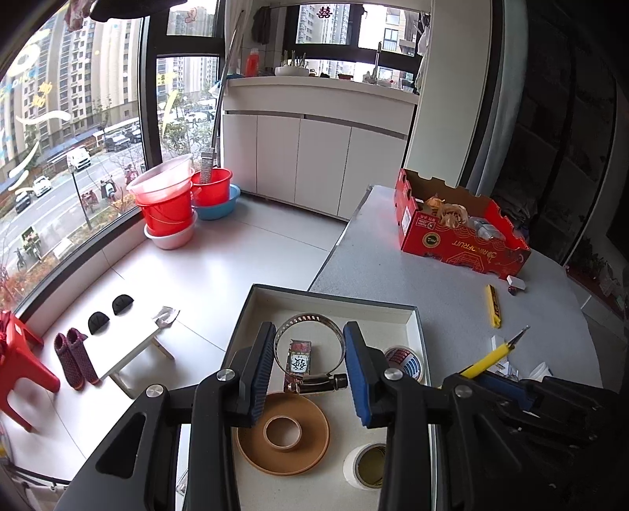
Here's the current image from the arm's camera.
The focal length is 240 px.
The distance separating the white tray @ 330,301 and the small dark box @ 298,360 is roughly 3.3 inches.
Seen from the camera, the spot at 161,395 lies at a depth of 2.5 inches.
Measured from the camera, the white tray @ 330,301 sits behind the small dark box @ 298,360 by 2.2 inches.
